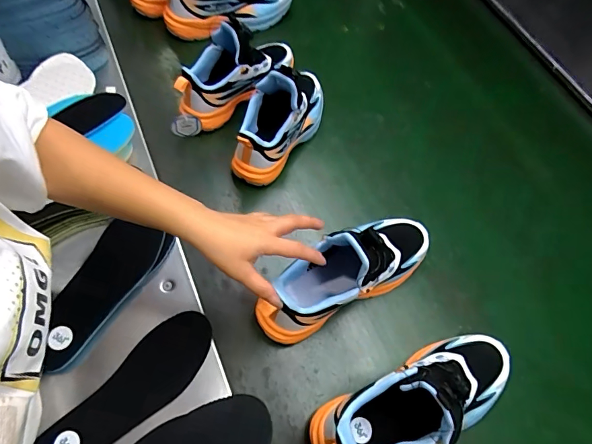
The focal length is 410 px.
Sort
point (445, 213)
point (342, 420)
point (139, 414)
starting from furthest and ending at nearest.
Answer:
1. point (445, 213)
2. point (139, 414)
3. point (342, 420)

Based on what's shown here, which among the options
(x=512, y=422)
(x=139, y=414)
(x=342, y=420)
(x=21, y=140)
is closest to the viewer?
(x=21, y=140)

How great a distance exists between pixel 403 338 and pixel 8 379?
1.487ft

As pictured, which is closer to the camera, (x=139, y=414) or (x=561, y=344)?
(x=139, y=414)

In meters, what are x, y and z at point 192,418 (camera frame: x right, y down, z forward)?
(-0.098, 0.183, 0.382)

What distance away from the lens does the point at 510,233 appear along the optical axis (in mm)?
647

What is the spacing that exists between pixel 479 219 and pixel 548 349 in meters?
0.200

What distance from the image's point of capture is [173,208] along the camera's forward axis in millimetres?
390

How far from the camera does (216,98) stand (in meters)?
0.634

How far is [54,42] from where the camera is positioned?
61.5cm

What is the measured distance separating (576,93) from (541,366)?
506mm

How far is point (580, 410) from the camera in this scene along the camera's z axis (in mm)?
535

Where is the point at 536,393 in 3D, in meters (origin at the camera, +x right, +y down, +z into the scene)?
(0.306, 0.219, 0.544)

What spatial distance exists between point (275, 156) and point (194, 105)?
0.157 meters

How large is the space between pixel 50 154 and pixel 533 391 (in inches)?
24.29

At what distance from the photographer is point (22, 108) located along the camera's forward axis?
1.098ft

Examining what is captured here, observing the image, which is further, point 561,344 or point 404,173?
point 404,173

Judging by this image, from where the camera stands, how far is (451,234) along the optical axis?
0.641 m

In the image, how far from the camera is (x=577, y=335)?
581 millimetres

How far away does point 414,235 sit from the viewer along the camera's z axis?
58.0cm

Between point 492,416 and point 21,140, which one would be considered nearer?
point 21,140

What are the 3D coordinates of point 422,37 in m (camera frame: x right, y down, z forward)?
(0.254, -0.373, 0.847)

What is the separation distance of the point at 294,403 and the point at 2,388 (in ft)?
1.111
